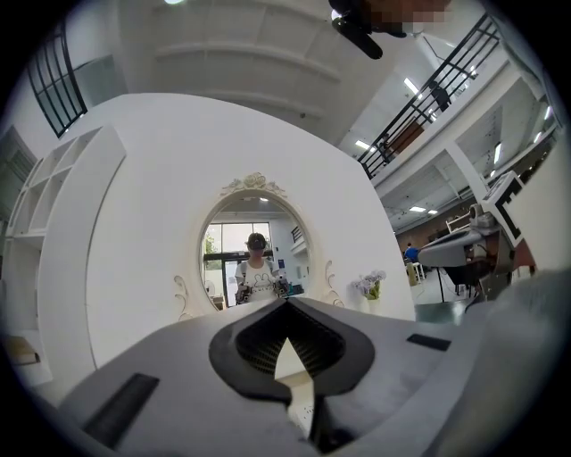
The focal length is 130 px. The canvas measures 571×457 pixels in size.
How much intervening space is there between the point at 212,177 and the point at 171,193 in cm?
20.7

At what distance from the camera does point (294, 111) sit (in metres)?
3.512

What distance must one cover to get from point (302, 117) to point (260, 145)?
4.325 m

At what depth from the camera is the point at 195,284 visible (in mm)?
387

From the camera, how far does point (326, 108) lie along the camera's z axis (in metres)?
3.313

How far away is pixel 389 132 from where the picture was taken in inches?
92.59

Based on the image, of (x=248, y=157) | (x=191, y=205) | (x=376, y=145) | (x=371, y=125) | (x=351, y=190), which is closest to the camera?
(x=191, y=205)

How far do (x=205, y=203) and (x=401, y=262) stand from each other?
4.279ft

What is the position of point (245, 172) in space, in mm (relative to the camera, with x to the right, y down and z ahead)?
(-205, -281, 643)

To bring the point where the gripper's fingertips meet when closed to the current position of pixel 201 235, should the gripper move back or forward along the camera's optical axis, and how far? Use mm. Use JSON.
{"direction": "forward", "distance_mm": 357}

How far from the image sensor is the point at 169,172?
526 millimetres

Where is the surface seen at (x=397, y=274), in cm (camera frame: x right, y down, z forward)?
(76.9, 32.4, 74.3)

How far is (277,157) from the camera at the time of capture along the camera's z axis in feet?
2.548

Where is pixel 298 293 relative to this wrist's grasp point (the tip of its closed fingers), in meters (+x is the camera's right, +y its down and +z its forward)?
(0.043, 0.216, 0.407)

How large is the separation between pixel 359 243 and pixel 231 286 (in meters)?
0.689

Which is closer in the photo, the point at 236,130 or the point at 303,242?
the point at 303,242

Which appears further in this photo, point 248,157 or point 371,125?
point 371,125

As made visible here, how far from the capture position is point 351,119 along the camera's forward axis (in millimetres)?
3296

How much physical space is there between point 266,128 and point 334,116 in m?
4.189

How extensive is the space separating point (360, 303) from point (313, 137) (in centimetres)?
132.6

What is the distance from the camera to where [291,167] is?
77.9cm

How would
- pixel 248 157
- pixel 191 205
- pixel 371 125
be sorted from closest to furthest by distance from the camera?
pixel 191 205 → pixel 248 157 → pixel 371 125

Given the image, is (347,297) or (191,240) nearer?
(191,240)

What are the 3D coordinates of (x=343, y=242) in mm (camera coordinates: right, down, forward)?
(299, 78, 670)

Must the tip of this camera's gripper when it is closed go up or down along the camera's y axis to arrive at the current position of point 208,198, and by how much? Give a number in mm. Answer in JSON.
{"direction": "up", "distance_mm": 179}

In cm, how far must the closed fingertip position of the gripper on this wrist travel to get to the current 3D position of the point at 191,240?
48.5

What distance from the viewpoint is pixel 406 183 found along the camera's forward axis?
7.400ft
